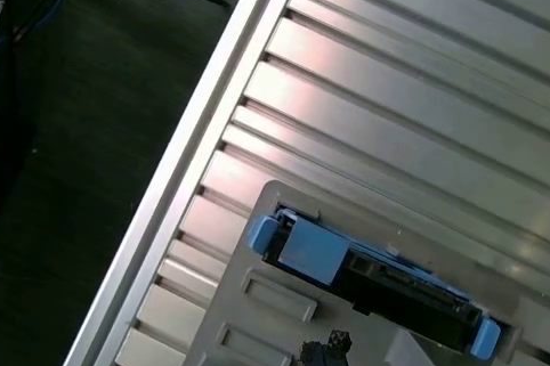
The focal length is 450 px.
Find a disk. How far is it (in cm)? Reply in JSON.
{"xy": [371, 281], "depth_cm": 20.3}
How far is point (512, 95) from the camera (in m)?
0.36
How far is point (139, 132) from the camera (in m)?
1.20
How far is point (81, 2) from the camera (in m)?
1.22
